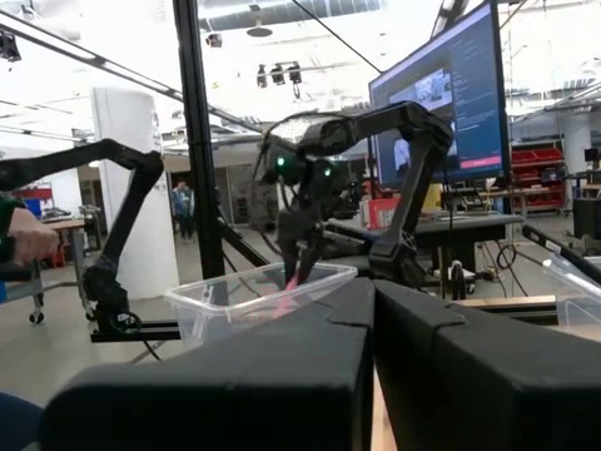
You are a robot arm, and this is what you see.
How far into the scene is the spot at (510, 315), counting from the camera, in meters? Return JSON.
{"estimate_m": 0.74}
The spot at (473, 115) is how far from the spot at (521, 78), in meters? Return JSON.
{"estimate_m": 4.55}
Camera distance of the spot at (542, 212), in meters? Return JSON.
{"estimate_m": 5.29}
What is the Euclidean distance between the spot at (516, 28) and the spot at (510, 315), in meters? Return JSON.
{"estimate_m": 4.93}
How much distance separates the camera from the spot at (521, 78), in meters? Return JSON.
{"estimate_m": 4.71}
